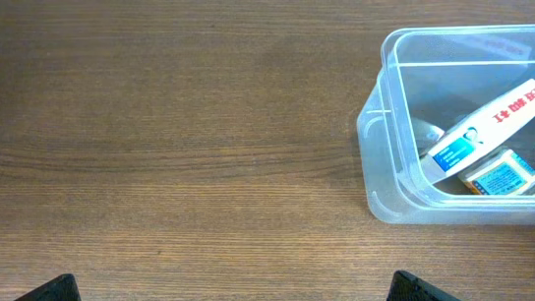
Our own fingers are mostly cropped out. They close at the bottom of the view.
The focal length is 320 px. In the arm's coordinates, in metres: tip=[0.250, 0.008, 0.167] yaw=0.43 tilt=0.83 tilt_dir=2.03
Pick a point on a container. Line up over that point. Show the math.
Container: pixel (453, 67)
Where the gripper would land: (241, 298)
Gap right in the picture ≈ 0.175 m
Gap up in the picture ≈ 0.175 m
Picture right, in the arm's axes = (cos(yaw), sin(yaw)) = (cos(0.43), sin(0.43)) = (0.909, 0.417)
Picture up, in the arm's axes = (-sin(yaw), cos(yaw)) = (-0.417, 0.909)
Move = gap right × picture right + gap up × picture up = 0.175 × (0.909, 0.417) + 0.175 × (-0.417, 0.909) = (0.086, 0.232) m
Goal = tip + move = (0.250, 0.008) + (0.086, 0.232) = (0.336, 0.240) m
Length of the move = √(0.086² + 0.232²) = 0.247 m
Lined up before moving (within 0.02 m)? 0.247 ≥ 0.02, so no
